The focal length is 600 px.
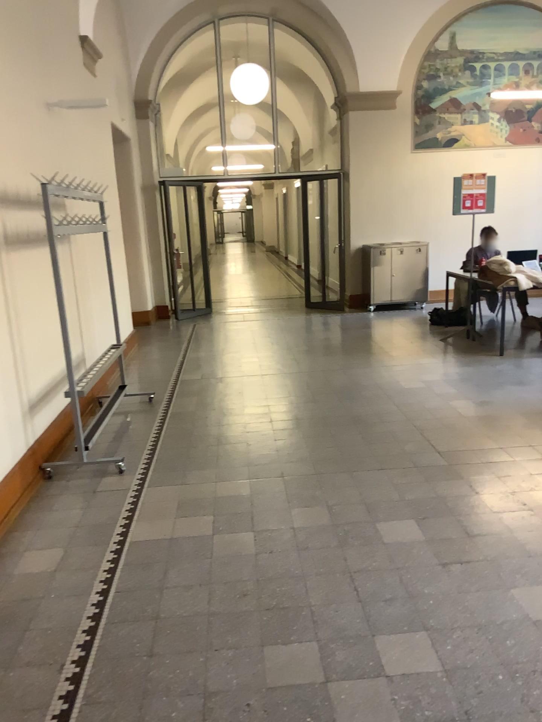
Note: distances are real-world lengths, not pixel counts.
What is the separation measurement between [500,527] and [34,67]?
4071 millimetres

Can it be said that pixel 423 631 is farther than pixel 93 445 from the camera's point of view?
No

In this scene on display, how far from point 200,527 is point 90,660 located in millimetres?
951

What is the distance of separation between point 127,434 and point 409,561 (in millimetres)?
2399

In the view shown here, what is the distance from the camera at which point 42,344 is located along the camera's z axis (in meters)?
3.74

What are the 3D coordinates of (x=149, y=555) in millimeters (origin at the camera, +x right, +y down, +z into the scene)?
(-555, 937, 2760)

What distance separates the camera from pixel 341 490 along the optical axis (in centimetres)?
332

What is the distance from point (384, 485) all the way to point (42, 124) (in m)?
3.43

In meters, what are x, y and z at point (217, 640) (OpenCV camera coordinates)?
(-0.19, 1.05, 2.19)

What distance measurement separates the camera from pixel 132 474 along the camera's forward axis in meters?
3.67

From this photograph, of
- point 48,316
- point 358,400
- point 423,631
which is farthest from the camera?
point 358,400

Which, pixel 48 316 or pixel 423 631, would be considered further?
pixel 48 316

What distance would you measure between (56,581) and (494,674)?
1777 millimetres

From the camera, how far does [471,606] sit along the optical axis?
228 centimetres

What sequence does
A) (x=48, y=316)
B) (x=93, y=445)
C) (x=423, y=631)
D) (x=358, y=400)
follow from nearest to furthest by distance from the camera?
1. (x=423, y=631)
2. (x=48, y=316)
3. (x=93, y=445)
4. (x=358, y=400)

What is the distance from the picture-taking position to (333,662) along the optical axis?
6.75 feet

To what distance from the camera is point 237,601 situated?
240cm

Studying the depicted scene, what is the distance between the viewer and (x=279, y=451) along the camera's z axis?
12.9 feet

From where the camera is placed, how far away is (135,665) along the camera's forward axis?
6.82ft

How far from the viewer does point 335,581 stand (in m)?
2.50

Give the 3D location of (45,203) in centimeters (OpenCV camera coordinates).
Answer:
(-119, -80, 317)

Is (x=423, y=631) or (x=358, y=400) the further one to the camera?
(x=358, y=400)

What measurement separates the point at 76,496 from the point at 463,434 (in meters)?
2.49
